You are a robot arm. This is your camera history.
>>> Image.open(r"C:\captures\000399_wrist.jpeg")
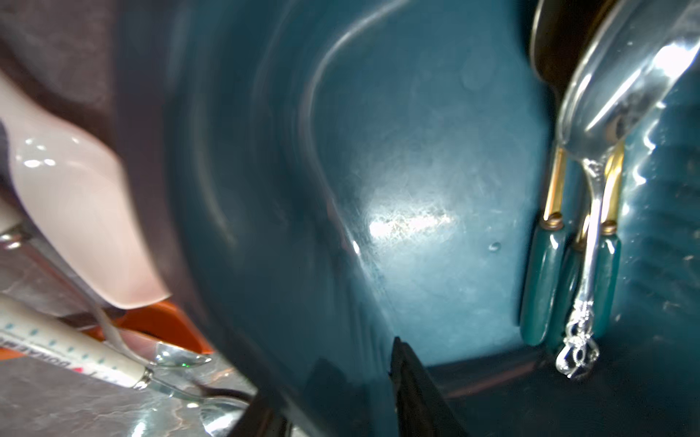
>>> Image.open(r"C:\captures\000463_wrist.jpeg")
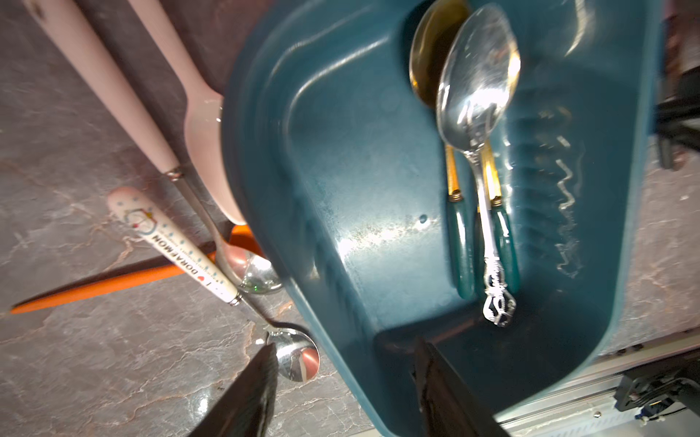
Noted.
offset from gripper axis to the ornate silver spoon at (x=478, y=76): 7 centimeters right, 9 centimeters up
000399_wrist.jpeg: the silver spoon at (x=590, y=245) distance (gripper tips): 12 centimeters
